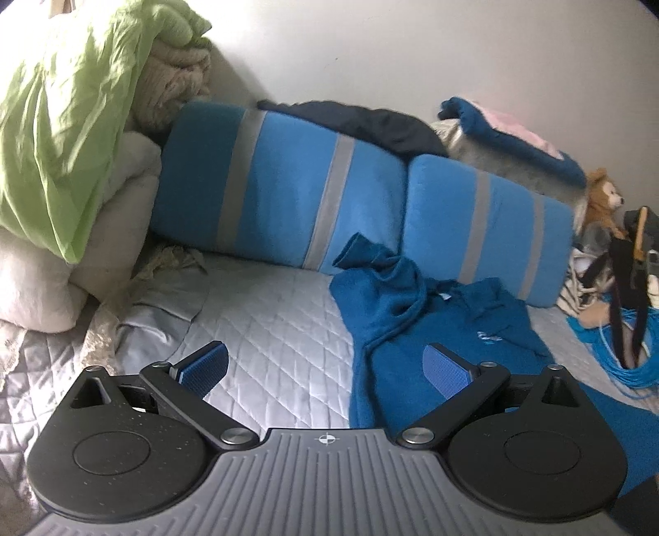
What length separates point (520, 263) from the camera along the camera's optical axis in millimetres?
701

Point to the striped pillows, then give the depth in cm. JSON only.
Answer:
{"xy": [288, 190], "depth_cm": 59.4}

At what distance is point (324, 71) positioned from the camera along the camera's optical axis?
2.634 feet

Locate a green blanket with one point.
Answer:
[78,124]

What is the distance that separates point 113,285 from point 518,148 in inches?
38.97

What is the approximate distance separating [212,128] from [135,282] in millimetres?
337

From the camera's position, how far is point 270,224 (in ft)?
1.981

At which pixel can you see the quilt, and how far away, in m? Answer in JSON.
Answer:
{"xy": [268, 330], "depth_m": 0.473}

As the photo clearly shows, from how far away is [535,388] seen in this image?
0.070 m

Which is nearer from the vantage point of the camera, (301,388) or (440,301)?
(301,388)

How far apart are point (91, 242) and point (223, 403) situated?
12.61 inches

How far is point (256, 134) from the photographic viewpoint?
0.560m

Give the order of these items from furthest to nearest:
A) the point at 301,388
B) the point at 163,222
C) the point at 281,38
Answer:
the point at 281,38 → the point at 163,222 → the point at 301,388

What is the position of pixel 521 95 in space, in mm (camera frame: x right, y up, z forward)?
(716, 661, 810)

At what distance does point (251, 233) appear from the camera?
1.984 feet

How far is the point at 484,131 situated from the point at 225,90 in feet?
2.590

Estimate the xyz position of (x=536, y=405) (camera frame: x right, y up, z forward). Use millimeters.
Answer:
(56, -35, 63)

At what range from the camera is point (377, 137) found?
64.3 cm

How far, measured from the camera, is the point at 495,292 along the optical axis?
0.639m

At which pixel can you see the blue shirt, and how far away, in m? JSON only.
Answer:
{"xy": [453, 330], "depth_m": 0.571}

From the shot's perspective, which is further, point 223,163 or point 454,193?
point 454,193
